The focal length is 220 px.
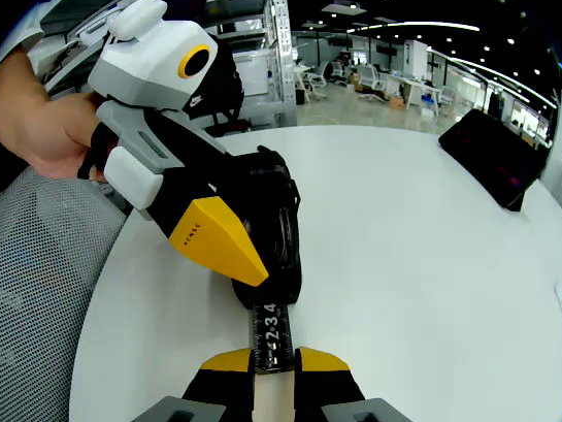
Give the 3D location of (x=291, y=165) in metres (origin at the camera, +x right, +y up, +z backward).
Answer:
(0.015, 0.066, -0.313)

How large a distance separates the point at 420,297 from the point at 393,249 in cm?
5.2

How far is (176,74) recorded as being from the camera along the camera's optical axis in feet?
0.33

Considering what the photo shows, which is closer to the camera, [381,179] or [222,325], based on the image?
[222,325]

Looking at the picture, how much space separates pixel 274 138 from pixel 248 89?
78.3 cm

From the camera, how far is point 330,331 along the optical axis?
5.10 inches

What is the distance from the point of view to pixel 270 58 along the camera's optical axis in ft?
2.94

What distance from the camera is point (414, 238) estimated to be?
184 mm

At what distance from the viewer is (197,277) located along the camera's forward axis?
0.17 metres

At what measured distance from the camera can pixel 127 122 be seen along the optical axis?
0.09 meters

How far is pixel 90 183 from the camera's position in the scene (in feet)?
0.69

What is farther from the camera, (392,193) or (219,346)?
(392,193)

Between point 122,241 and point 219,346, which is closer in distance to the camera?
point 219,346

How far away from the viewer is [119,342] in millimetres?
119

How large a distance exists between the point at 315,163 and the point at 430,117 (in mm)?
4078

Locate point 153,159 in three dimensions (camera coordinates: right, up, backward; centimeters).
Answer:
(-5.8, 2.5, -8.6)

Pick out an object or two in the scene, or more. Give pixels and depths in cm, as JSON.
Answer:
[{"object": "blade", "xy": [272, 333], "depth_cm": 11.1}]

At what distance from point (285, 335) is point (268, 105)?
933 mm
